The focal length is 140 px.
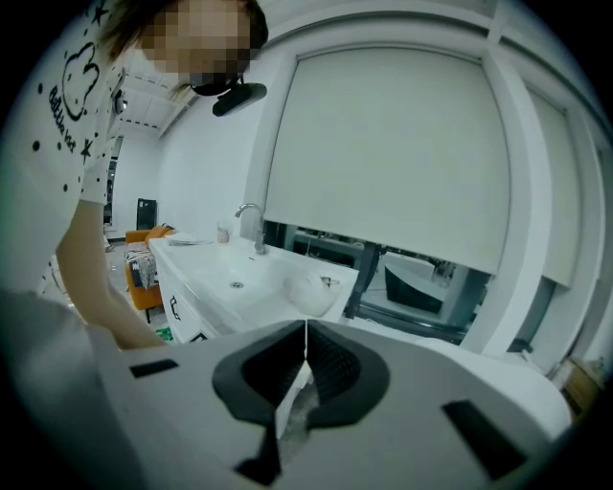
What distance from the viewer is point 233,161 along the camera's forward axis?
0.874m

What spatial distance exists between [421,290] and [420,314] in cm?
23.6

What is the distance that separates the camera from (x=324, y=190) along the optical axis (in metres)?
0.796

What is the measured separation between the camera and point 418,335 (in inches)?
27.10

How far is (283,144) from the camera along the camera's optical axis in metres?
0.883

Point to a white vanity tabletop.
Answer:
[207,287]

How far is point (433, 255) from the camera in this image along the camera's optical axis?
57.8cm

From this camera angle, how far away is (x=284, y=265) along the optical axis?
66.7 cm

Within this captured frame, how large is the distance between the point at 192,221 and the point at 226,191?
2.167ft

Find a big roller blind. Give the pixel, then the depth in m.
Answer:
(383, 153), 0.631 m

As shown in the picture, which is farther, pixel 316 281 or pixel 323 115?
pixel 323 115

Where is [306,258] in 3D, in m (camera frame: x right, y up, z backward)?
(-0.010, -0.064, -0.696)

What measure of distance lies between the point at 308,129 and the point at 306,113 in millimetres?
150

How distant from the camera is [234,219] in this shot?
902 millimetres

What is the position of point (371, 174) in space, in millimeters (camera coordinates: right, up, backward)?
(329, 371, -675)

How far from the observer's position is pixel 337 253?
4.474 feet

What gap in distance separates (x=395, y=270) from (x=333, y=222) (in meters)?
0.983

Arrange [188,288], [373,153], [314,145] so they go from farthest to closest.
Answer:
[314,145] > [373,153] > [188,288]

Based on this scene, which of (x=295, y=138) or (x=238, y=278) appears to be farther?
(x=295, y=138)
